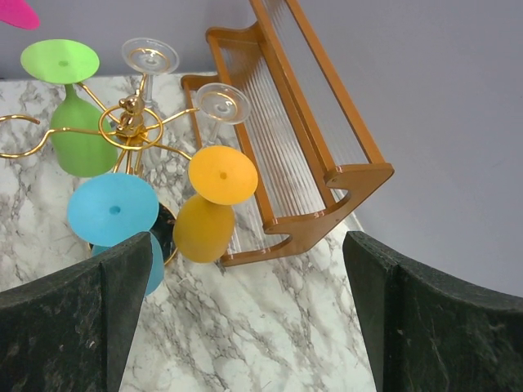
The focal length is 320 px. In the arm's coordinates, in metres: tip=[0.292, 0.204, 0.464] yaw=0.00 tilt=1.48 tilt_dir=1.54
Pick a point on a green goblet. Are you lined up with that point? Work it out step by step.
Green goblet: pixel (57, 61)
Spot straight below the gripper: (164, 361)
Offset right in the picture ≈ -0.181 m
Offset up in the picture ≈ 0.256 m
Picture right, in the arm's axes = (cos(yaw), sin(yaw)) = (cos(0.00), sin(0.00)) = (1.000, 0.000)
Picture up, in the arm's axes = (-sin(yaw), cos(yaw)) = (0.000, 1.000)
Move = offset right × picture right + offset up × picture up = -0.181 × (1.000, 0.000) + 0.256 × (0.000, 1.000) = (-0.181, 0.256) m
Target = tip + move = (0.292, 0.204) + (-0.181, 0.256) = (0.111, 0.460) m
Length of the move = √((-0.181)² + 0.256²) = 0.314 m
Lined up (within 0.02 m)? 0.314 ≥ 0.02, so no
